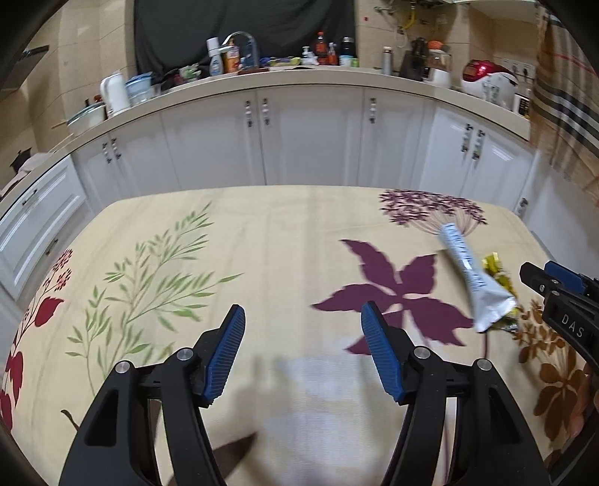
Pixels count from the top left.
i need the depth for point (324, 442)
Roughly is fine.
10 cm.
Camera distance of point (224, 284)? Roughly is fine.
19 cm.
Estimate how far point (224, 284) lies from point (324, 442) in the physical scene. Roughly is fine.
15 cm.
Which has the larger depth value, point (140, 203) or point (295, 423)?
Point (140, 203).
